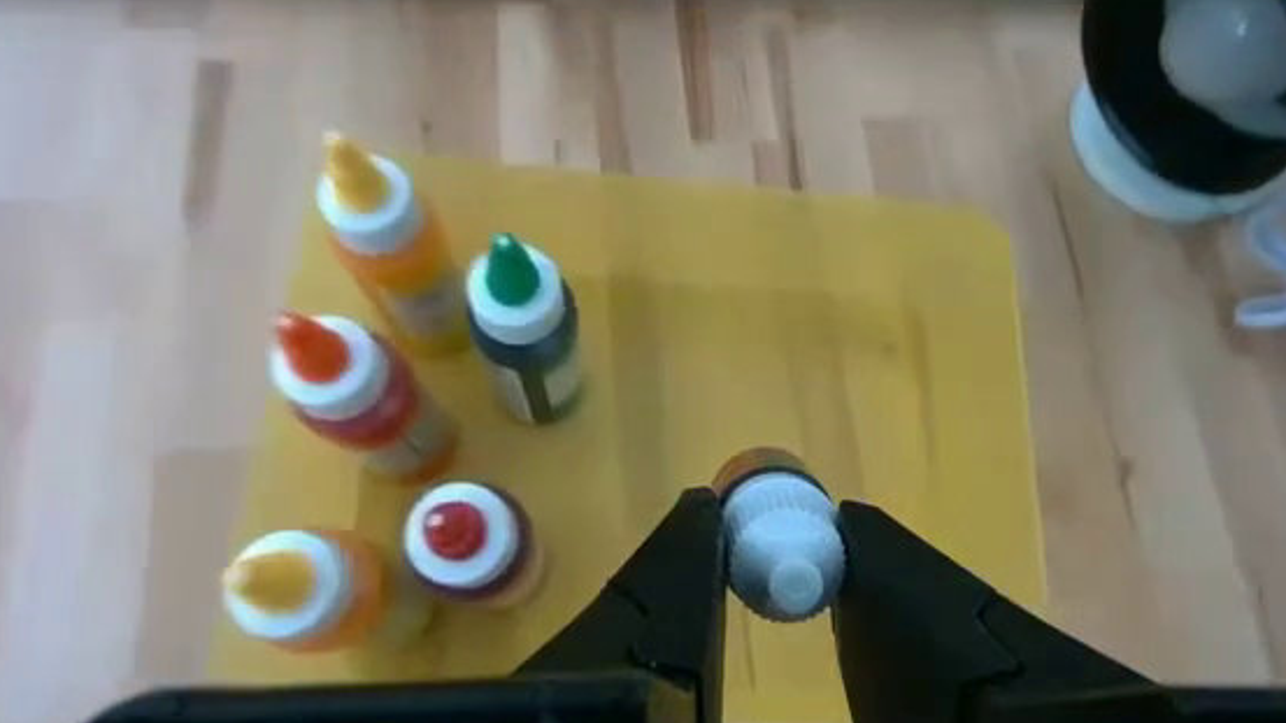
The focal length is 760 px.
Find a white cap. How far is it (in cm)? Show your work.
Location: (461, 573)
Opposite edges: (404, 528), (520, 542)
Span in pixels = √((520 - 404)² + (542 - 528)²) = 117 px
Physical span ≈ 3.0 cm
Depth = focal length · physical span / span in pixels = 760 · 3.0 / 117 = 19.5 cm
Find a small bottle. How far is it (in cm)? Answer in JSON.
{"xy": [522, 305], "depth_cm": 21.9}
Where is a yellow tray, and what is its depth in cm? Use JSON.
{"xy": [801, 317], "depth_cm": 33.8}
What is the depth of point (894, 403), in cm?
33.2
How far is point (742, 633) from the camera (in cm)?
29.4
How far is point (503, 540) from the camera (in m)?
0.200
